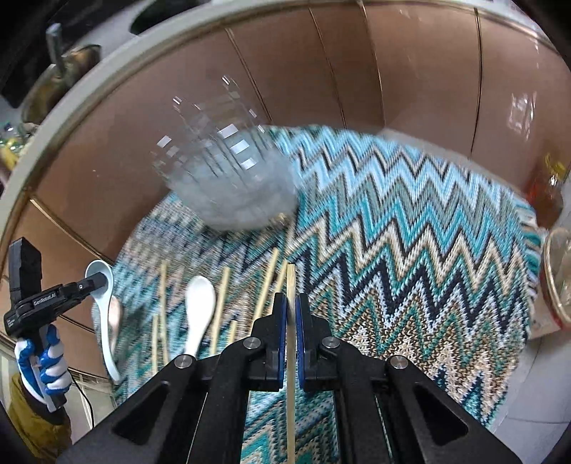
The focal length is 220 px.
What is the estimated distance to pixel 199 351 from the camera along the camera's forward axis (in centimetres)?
20.1

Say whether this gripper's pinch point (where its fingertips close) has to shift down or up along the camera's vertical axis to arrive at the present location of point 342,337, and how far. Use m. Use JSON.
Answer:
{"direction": "down", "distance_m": 0.044}

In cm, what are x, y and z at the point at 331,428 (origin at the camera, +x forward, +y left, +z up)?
(12.8, -3.3, -14.9)

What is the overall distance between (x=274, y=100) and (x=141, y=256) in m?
0.503

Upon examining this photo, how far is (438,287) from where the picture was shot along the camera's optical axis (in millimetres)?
164

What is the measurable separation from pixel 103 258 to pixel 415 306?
2.025 feet

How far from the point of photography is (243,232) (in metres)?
0.279

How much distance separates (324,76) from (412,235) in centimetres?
63.6

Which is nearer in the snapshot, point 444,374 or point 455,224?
point 444,374

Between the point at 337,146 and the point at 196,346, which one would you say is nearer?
the point at 196,346

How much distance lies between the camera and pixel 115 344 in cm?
24.2

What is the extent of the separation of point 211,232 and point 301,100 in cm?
50.8

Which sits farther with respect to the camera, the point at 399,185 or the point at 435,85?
the point at 435,85

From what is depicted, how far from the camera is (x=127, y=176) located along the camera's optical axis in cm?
36.4

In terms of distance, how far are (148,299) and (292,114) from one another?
0.595 m

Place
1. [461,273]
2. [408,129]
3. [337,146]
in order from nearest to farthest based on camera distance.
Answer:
[461,273], [337,146], [408,129]

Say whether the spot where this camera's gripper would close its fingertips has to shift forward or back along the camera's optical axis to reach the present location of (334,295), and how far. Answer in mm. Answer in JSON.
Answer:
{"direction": "forward", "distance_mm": 67}

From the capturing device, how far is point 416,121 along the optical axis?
754 mm

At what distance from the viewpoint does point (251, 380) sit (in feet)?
0.210

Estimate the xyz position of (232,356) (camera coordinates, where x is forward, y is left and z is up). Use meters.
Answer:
(0.070, 0.021, -0.041)

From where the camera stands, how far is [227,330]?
0.685 feet

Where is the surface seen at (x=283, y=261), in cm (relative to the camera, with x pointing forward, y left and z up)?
(23.5, 0.7, -2.0)

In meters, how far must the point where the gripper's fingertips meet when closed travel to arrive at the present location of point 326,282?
0.084

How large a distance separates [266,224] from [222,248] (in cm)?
6.9

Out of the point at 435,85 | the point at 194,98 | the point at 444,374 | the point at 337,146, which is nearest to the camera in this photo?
the point at 444,374

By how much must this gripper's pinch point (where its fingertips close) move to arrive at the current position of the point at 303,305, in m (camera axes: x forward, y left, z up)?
(-0.024, -0.005, 0.006)

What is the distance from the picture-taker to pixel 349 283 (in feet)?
0.648
